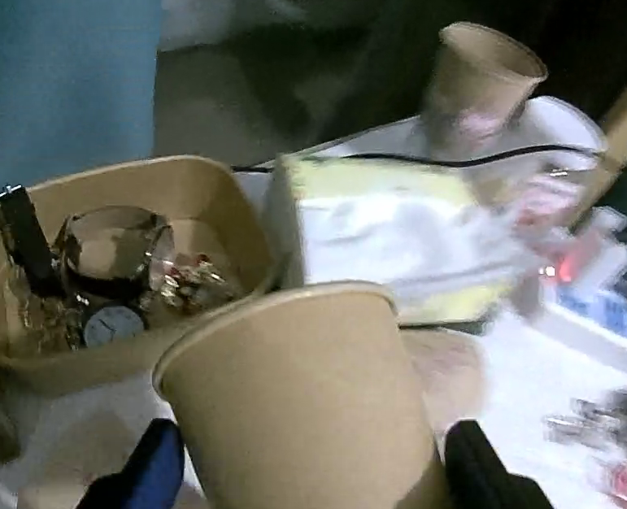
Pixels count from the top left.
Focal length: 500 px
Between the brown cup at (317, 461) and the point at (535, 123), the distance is 0.352 m.
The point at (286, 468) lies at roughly 0.089 m from the camera.
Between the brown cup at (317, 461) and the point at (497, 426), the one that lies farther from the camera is the point at (497, 426).
